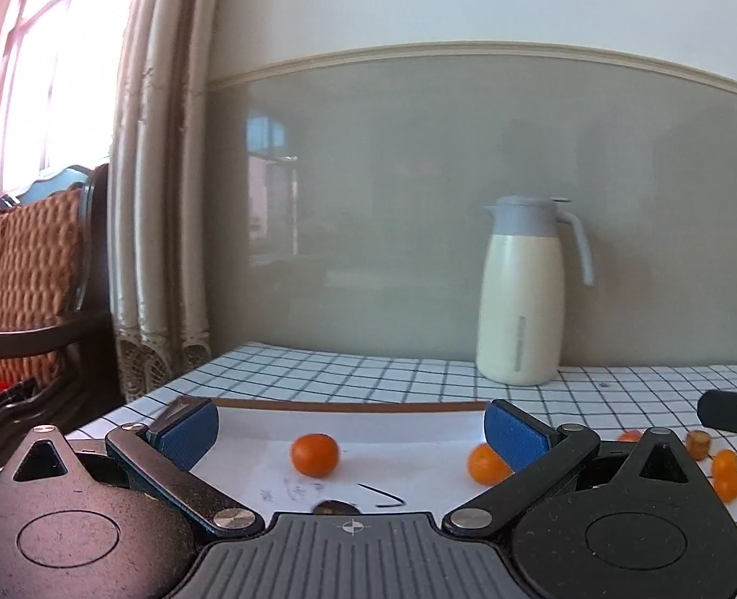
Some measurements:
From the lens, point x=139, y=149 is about 0.62 metres away.
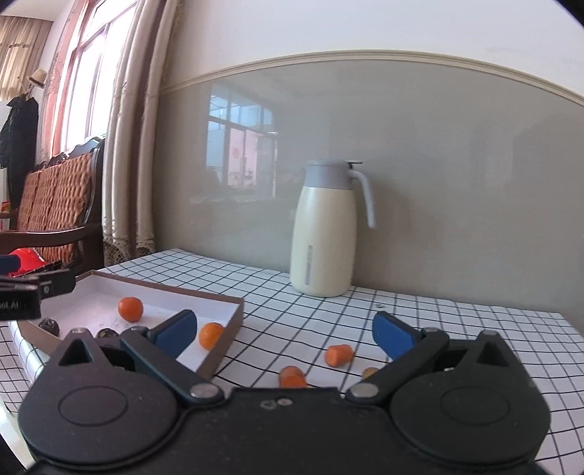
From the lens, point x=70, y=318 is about 0.34 metres away.
